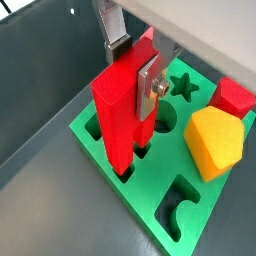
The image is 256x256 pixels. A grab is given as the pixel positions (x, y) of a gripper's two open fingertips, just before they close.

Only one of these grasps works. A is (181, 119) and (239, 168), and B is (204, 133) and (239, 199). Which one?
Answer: A

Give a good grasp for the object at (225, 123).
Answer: [[186, 117], [238, 172]]

